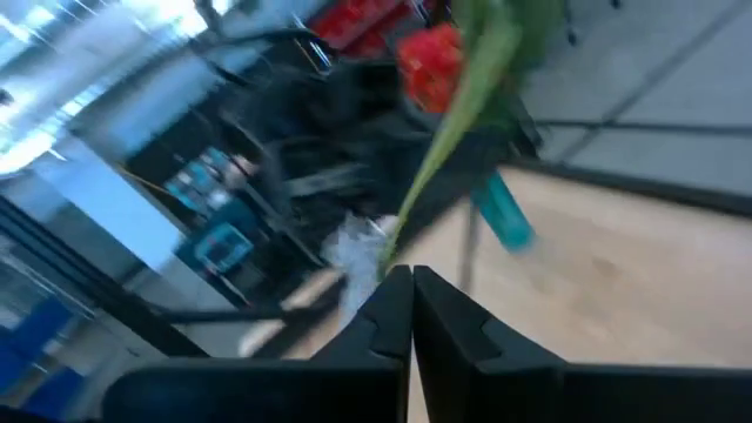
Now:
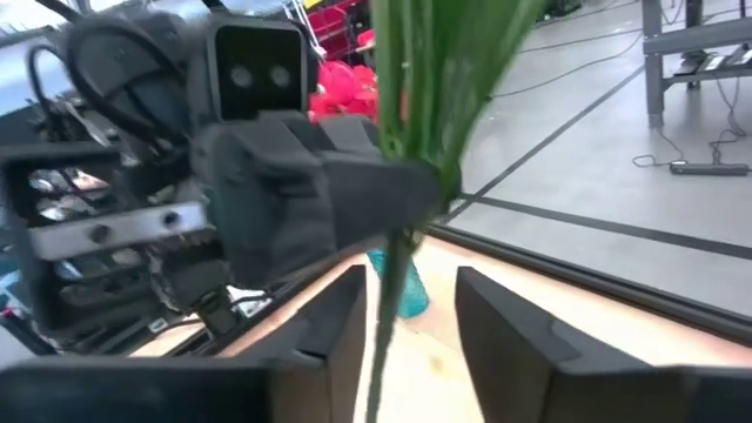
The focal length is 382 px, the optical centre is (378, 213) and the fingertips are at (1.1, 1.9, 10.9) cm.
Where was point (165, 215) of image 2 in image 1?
[310, 181]
